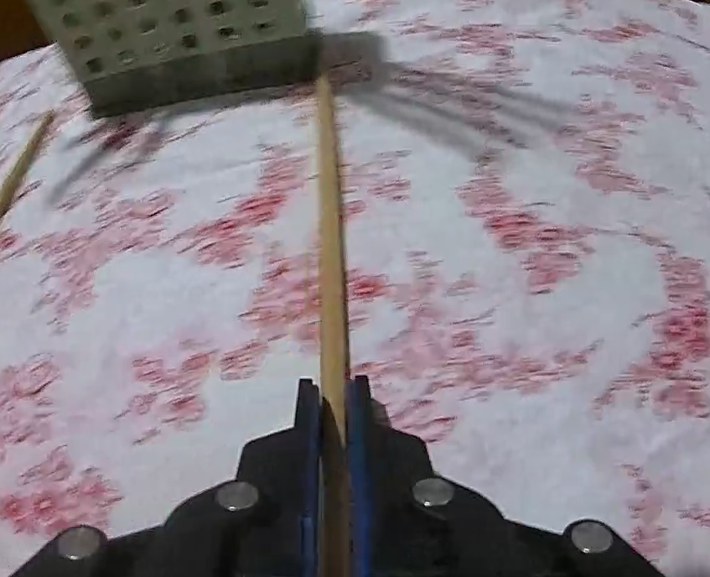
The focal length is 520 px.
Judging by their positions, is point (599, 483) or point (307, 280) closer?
point (599, 483)

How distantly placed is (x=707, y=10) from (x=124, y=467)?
0.44 meters

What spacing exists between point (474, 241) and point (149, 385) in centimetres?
11.2

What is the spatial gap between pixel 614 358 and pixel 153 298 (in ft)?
0.48

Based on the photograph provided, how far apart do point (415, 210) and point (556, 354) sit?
7.0 cm

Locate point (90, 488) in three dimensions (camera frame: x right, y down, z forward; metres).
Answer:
(-0.074, 0.058, 0.125)

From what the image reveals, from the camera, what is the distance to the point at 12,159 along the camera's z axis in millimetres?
236

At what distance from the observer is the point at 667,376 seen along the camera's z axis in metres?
0.13

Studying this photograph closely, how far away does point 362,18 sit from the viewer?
27.5cm

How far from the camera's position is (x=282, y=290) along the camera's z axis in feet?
0.53

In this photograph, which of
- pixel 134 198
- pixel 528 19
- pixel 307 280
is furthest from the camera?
pixel 528 19

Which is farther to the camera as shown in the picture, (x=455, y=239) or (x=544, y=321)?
(x=455, y=239)

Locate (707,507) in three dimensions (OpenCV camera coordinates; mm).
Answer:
(92, 58, 102)

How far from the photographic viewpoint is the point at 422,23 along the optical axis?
265 millimetres

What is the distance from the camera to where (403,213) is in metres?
0.18

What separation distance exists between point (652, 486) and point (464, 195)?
0.376 feet

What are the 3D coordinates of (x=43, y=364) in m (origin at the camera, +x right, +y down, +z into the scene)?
(-0.106, 0.027, 0.152)

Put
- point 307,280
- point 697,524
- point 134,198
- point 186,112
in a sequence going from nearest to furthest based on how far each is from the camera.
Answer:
1. point 697,524
2. point 307,280
3. point 134,198
4. point 186,112

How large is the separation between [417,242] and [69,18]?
19.8 centimetres

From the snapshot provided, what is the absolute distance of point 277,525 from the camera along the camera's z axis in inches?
2.84

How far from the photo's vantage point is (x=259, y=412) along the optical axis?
0.447 ft

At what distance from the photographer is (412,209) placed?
177 mm
